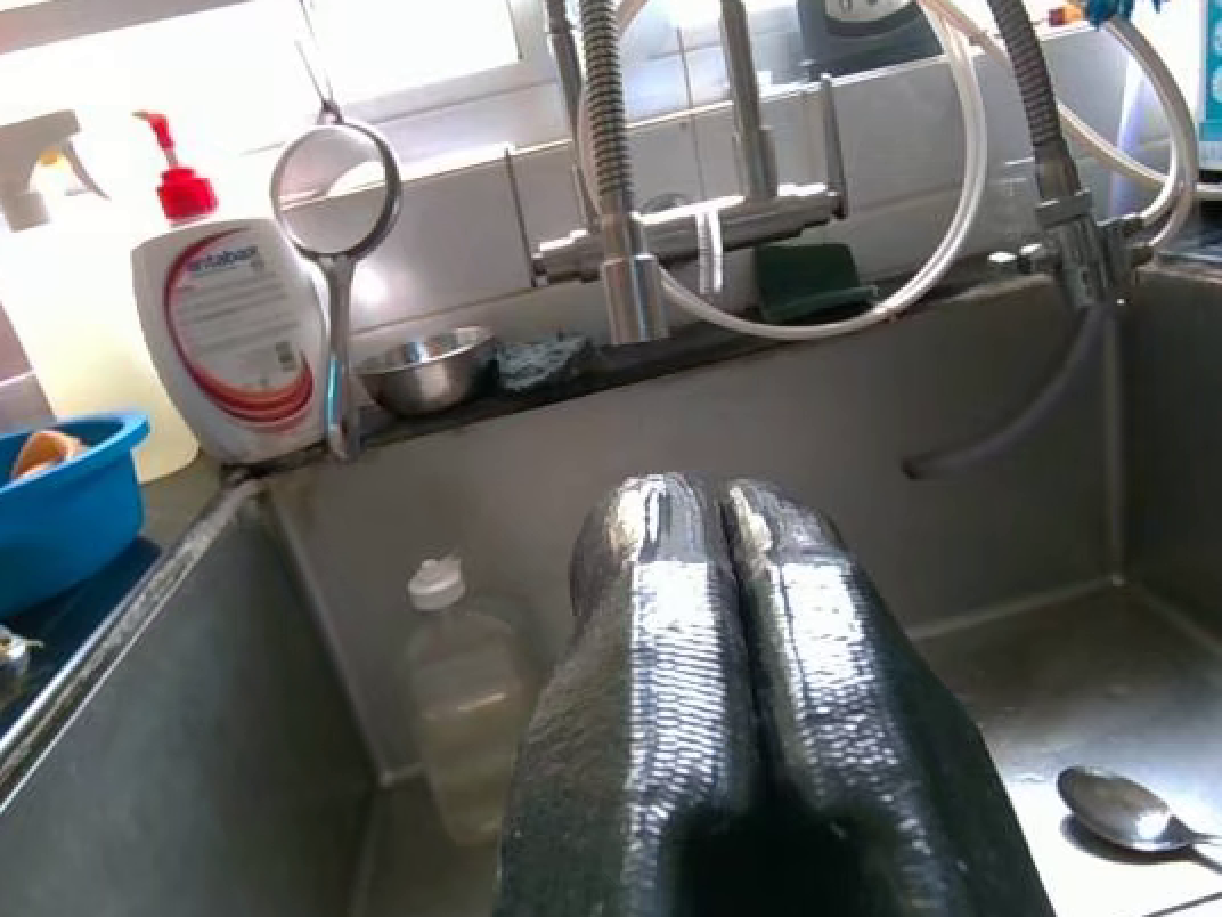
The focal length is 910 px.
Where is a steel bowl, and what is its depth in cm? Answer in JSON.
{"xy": [434, 372], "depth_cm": 51.6}
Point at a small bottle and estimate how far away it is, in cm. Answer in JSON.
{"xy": [473, 696], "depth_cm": 49.9}
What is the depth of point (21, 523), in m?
0.354
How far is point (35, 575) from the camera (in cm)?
36.6
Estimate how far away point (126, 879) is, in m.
0.301
